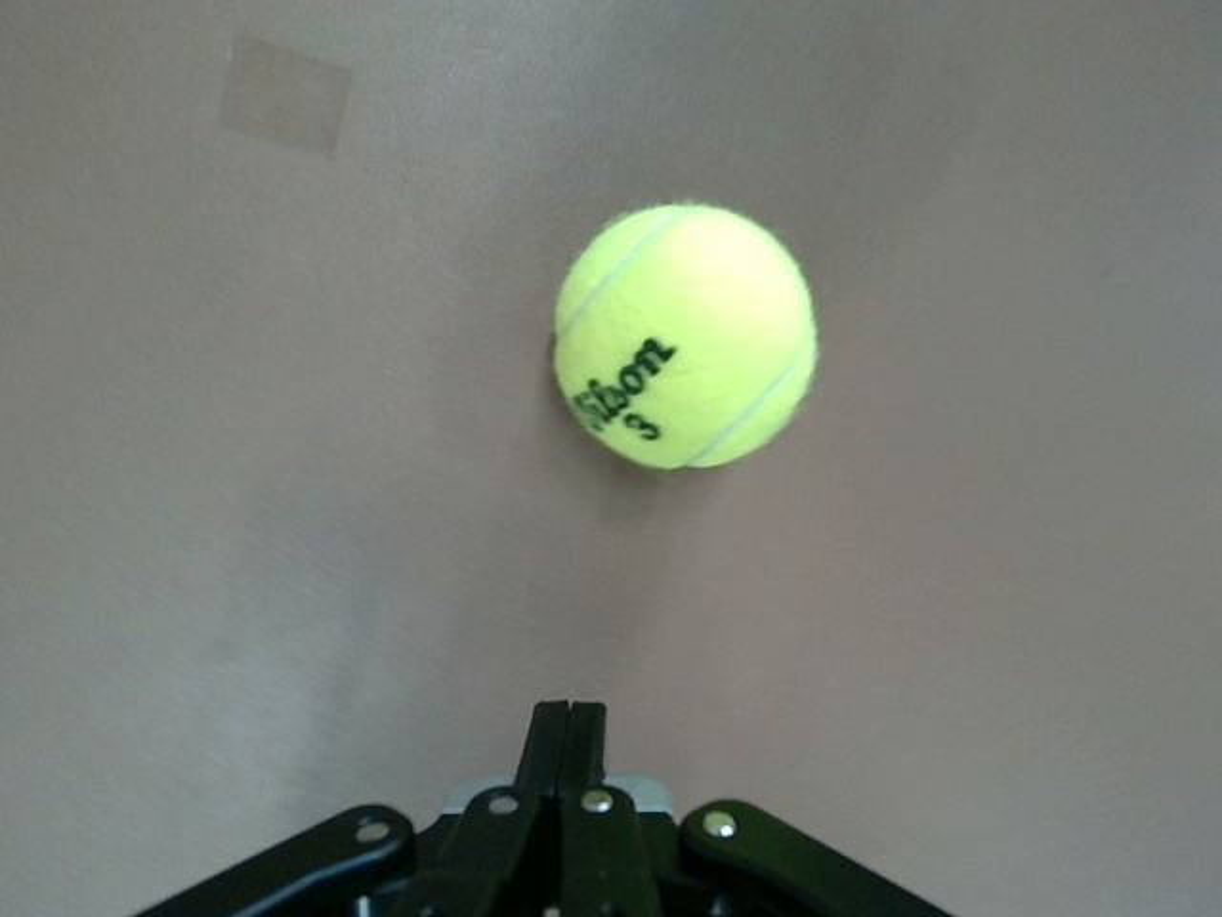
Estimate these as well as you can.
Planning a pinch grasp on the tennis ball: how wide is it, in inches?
2.5 inches
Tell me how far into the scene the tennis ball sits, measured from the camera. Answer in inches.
6.5 inches
